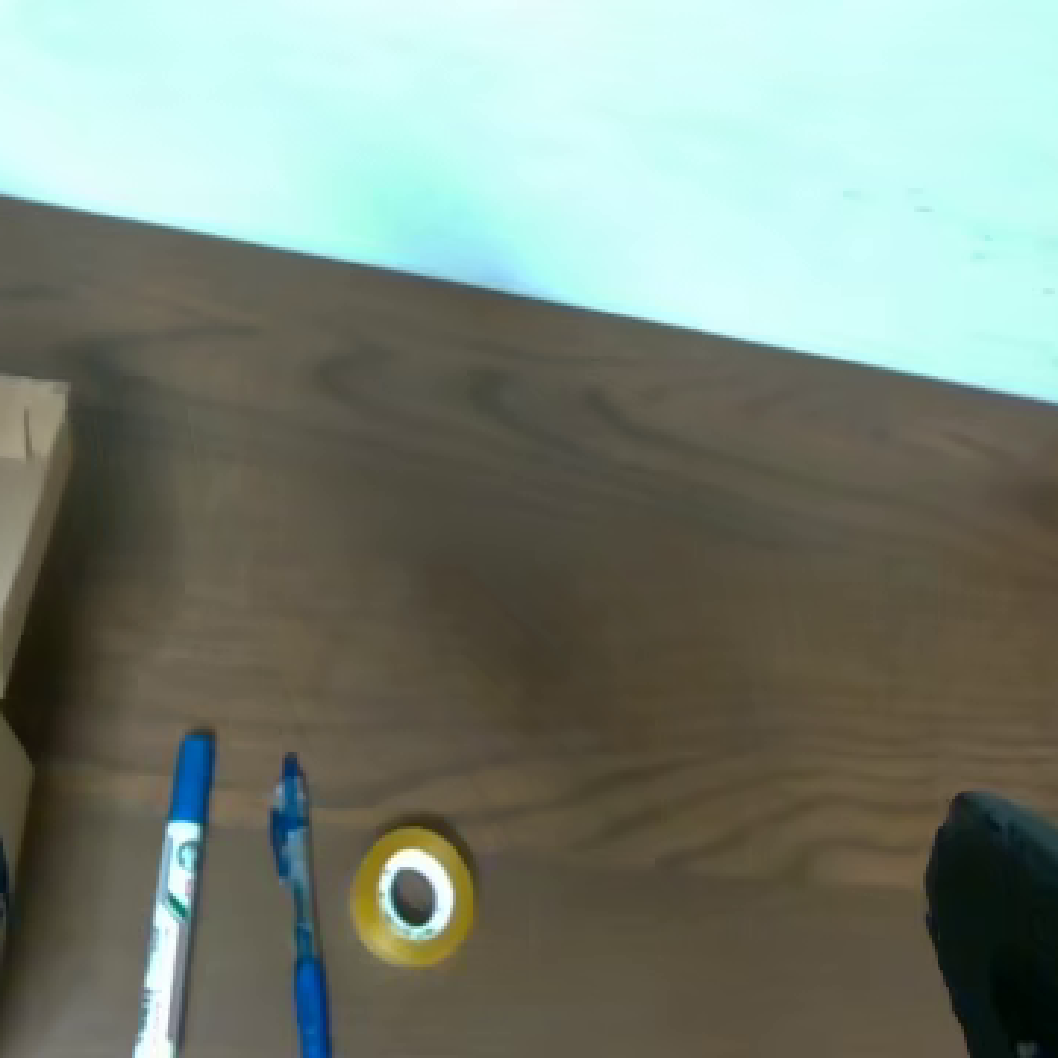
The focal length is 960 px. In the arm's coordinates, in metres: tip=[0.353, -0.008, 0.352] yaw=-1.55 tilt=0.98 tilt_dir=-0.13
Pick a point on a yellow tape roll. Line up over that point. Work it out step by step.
Yellow tape roll: at (418, 941)
Spot straight below the gripper: (275, 1035)
Error right in the image ≈ 0.057 m
Error up in the image ≈ 0.038 m
Image right, in the arm's axes = (cos(yaw), sin(yaw)) = (cos(-1.55), sin(-1.55)) = (0.021, -1.000)
Image up, in the arm's axes = (-sin(yaw), cos(yaw)) = (1.000, 0.021)
Move = error right × image right + error up × image up = 0.057 × (0.021, -1.000) + 0.038 × (1.000, 0.021) = (0.039, -0.056) m
Target = tip + move = (0.353, -0.008) + (0.039, -0.056) = (0.392, -0.064) m
Distance to move = √(0.039² + (-0.056)²) = 0.068 m
Lined up before the move (within 0.02 m)? 0.068 ≥ 0.02, so no
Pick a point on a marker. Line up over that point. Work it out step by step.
Marker: at (168, 938)
Spot straight below the gripper: (275, 1035)
Error right in the image ≈ -0.048 m
Error up in the image ≈ 0.035 m
Image right, in the arm's axes = (cos(yaw), sin(yaw)) = (cos(-1.55), sin(-1.55)) = (0.021, -1.000)
Image up, in the arm's axes = (-sin(yaw), cos(yaw)) = (1.000, 0.021)
Move = error right × image right + error up × image up = -0.048 × (0.021, -1.000) + 0.035 × (1.000, 0.021) = (0.034, 0.049) m
Target = tip + move = (0.353, -0.008) + (0.034, 0.049) = (0.387, 0.041) m
Distance to move = √(0.034² + 0.049²) = 0.060 m
Lined up before the move (within 0.02 m)? 0.060 ≥ 0.02, so no
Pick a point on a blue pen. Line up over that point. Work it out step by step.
Blue pen: at (286, 803)
Spot straight below the gripper: (275, 1035)
Error right in the image ≈ -0.005 m
Error up in the image ≈ 0.096 m
Image right, in the arm's axes = (cos(yaw), sin(yaw)) = (cos(-1.55), sin(-1.55)) = (0.021, -1.000)
Image up, in the arm's axes = (-sin(yaw), cos(yaw)) = (1.000, 0.021)
Move = error right × image right + error up × image up = -0.005 × (0.021, -1.000) + 0.096 × (1.000, 0.021) = (0.096, 0.007) m
Target = tip + move = (0.353, -0.008) + (0.096, 0.007) = (0.449, -0.001) m
Distance to move = √(0.096² + 0.007²) = 0.096 m
Lined up before the move (within 0.02 m)? 0.096 ≥ 0.02, so no
